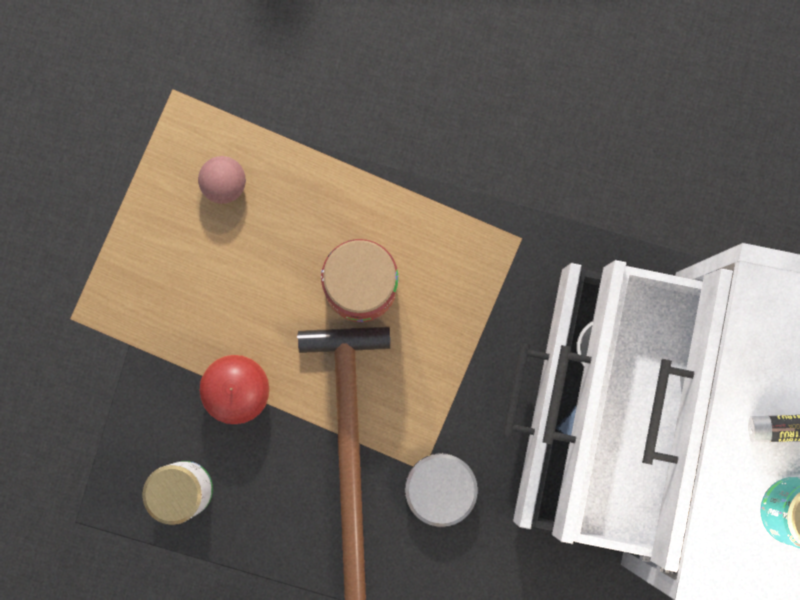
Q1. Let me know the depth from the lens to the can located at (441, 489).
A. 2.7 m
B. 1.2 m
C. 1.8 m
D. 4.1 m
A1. C

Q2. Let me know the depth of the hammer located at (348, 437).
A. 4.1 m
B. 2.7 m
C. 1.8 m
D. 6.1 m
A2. C

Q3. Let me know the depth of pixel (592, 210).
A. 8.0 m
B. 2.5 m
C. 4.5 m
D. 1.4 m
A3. B

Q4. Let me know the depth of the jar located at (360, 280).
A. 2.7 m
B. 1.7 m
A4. B

